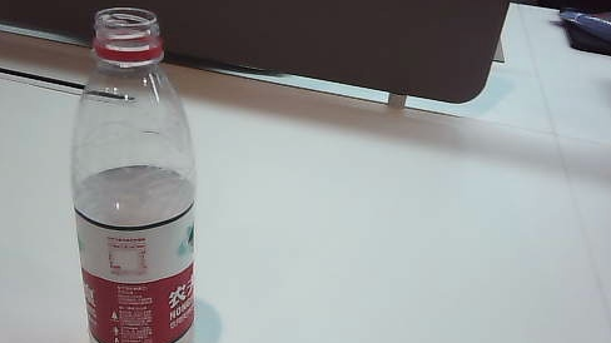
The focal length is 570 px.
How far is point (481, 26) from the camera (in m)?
0.691
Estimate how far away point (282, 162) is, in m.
0.630
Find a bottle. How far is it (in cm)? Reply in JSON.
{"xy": [132, 147], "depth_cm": 28.1}
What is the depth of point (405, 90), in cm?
76.0
